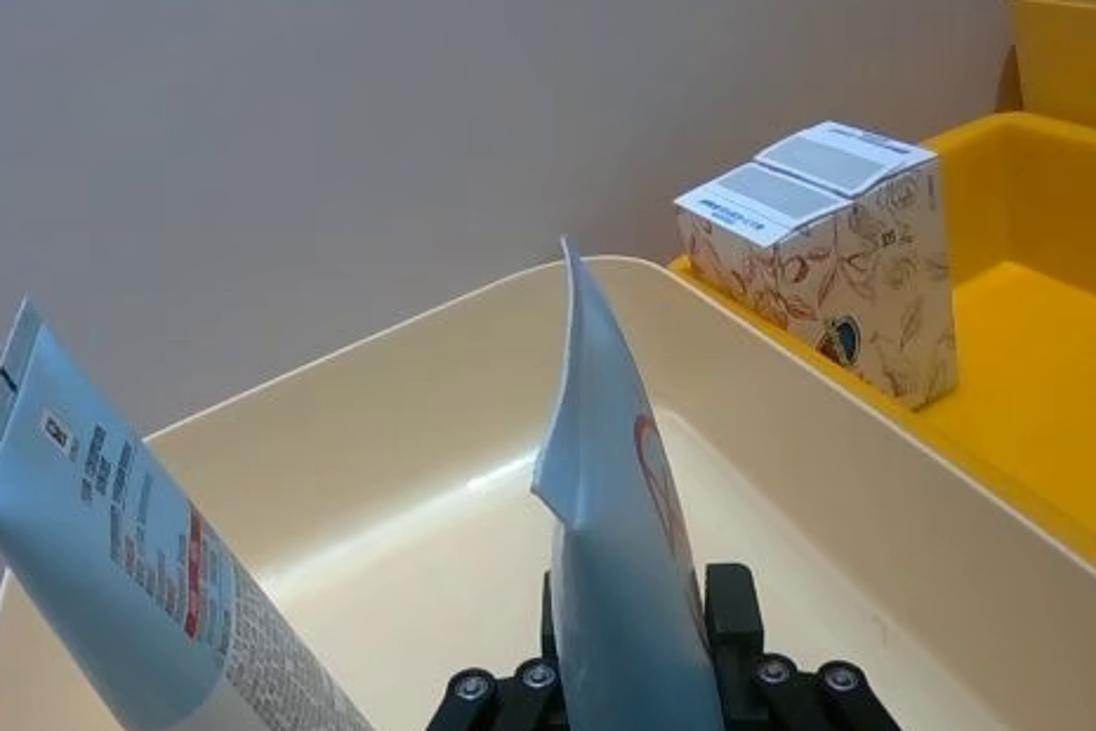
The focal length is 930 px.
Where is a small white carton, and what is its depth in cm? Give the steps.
Pixel: (819, 234)
Endpoints: (791, 332), (905, 144)
Size in the image = √((905 − 791)² + (332 − 144)²) = 220 px
Physical size ≈ 7.4 cm
Depth = focal length × physical size ÷ size in the image = 930 × 7.4 ÷ 220 = 31.3 cm
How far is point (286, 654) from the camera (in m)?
0.213
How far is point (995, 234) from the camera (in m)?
0.421
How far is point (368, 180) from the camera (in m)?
0.341
